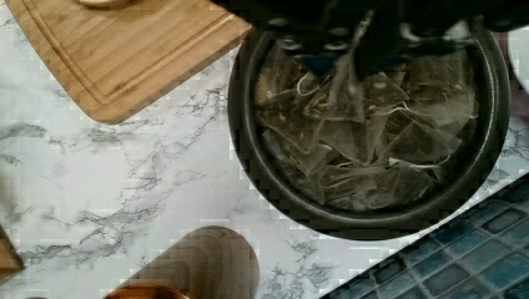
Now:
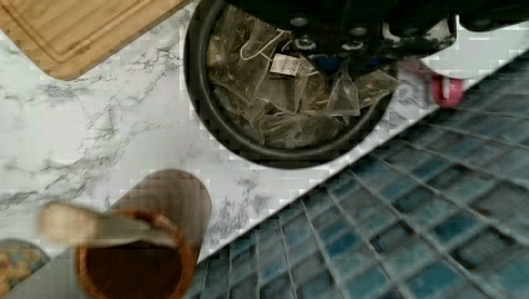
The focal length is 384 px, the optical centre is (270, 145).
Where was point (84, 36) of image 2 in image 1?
[131, 76]
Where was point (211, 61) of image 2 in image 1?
[261, 98]
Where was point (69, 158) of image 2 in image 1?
[107, 210]
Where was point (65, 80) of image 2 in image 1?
[109, 124]
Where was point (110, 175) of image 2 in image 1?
[148, 230]
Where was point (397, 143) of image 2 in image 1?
[498, 205]
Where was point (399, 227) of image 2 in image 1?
out of view
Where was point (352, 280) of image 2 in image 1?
out of view
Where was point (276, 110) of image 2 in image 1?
[341, 159]
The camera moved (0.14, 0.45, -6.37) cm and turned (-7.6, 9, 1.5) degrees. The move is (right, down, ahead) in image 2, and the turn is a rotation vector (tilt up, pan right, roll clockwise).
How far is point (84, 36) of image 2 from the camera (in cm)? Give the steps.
Match in image 1: (131, 76)
Lens distortion: small
Corrected for the turn = (131, 76) rotated by (7.6, -9, -1.5) degrees = (49, 19)
Shift in x = 49 − 84 = -35 px
Pixels from centre = 49 − 270 = -221 px
Depth = (focal length × move right − pixels from centre × move ahead) ÷ shift = (384 × 0.14 − (-221) × (-6.37)) ÷ (-35) = (53.76 − 1407.77) ÷ (-35) = -1354.01 ÷ (-35) = 38.7 cm
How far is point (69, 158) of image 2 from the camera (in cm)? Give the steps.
Match in image 1: (107, 210)
Lens distortion: small
Corrected for the turn = (107, 210) rotated by (7.6, -9, -1.5) degrees = (34, 167)
Shift in x = 34 − 69 = -35 px
Pixels from centre = 34 − 270 = -236 px
Depth = (focal length × move right − pixels from centre × move ahead) ÷ shift = (384 × 0.14 − (-236) × (-6.37)) ÷ (-35) = (53.76 − 1503.32) ÷ (-35) = -1449.56 ÷ (-35) = 41.4 cm
